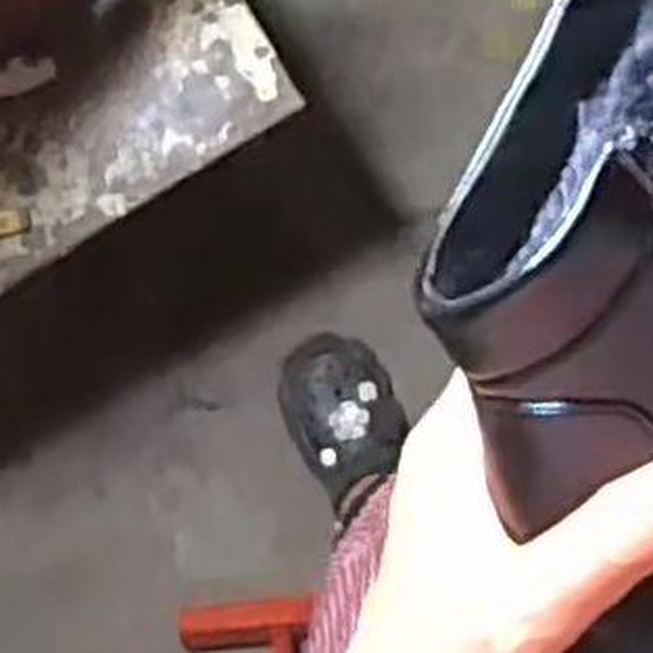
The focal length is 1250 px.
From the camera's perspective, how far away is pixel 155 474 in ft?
4.276

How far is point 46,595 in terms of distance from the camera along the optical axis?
1.318 meters

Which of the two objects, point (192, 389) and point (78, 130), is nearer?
point (78, 130)

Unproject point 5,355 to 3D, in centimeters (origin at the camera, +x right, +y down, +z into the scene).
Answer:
(-32.3, 3.1, 123.8)

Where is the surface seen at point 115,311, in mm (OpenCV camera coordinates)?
(-215, -14, 1265)

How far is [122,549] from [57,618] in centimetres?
10.3

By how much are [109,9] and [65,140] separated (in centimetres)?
10.1

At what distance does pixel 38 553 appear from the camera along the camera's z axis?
1.313 metres

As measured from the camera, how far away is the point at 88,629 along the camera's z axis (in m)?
1.323

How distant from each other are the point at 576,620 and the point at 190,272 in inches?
40.61

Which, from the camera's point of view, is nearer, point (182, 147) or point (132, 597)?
point (182, 147)

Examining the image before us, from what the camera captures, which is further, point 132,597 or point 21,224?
point 132,597

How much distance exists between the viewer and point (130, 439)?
129.1 cm

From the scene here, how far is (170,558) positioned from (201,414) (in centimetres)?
15.1

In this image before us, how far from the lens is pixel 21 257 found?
89.1 cm

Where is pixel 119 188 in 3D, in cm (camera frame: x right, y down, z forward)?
(-14.8, -9.8, 88.0)

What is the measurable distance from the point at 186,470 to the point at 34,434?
16.2 centimetres

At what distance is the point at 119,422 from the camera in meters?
1.287

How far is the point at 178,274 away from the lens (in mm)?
1286

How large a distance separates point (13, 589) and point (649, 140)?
117.3cm

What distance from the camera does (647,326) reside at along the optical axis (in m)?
0.275
